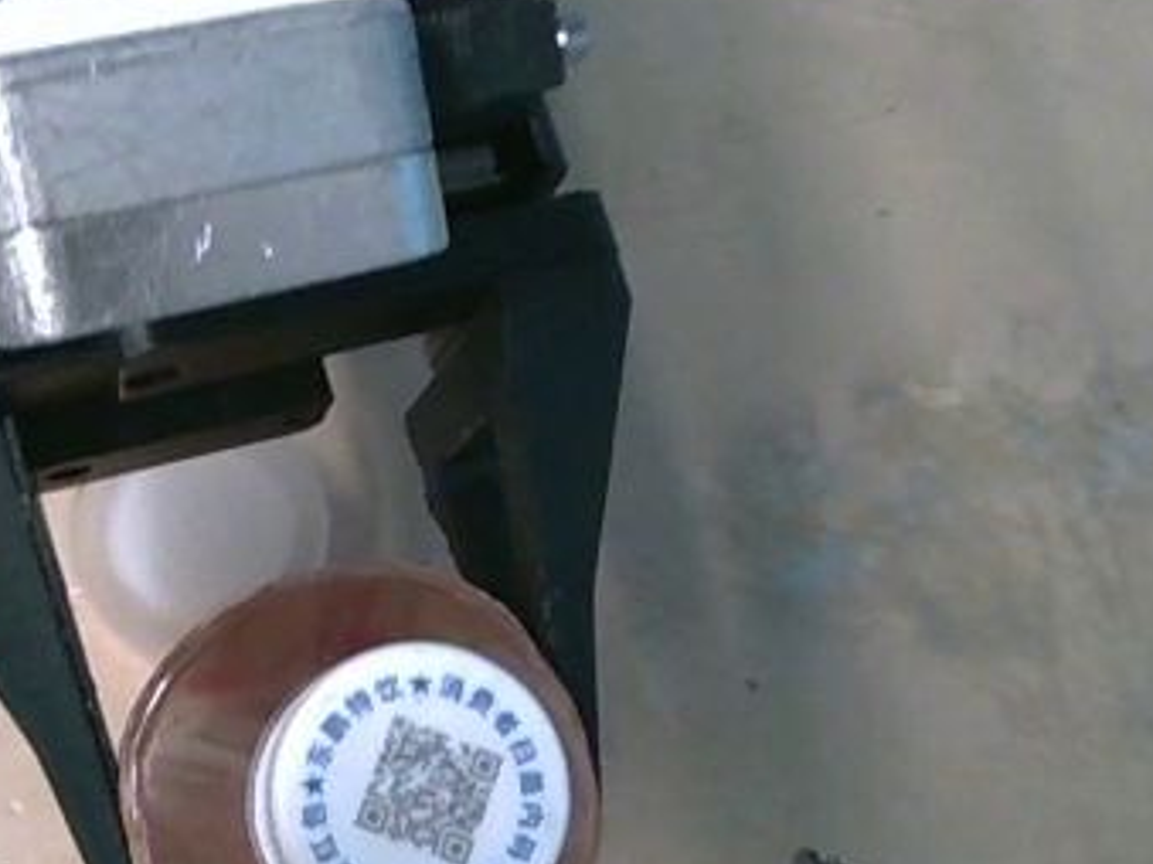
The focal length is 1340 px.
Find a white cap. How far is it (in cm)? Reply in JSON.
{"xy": [409, 790], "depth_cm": 12.8}
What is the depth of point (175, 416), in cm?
21.3
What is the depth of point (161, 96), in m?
0.109
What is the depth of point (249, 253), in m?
0.113
